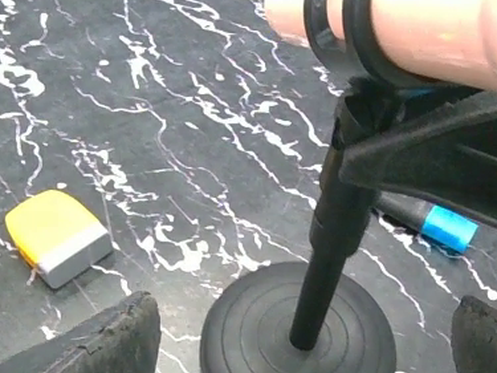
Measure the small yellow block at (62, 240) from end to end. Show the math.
Actual size ≈ 5.5 cm
Edges: (31, 197), (84, 270)
Apparent size = sqrt((84 - 31)^2 + (270 - 197)^2) = 90 px
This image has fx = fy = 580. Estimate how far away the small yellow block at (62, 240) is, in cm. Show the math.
Depth = focal length * actual size / apparent size = 580 * 5.5 / 90 = 35.4 cm
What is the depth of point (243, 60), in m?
0.48
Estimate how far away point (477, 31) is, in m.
0.10
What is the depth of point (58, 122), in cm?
40.7
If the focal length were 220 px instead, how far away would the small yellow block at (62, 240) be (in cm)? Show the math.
Depth = focal length * actual size / apparent size = 220 * 5.5 / 90 = 13.4 cm
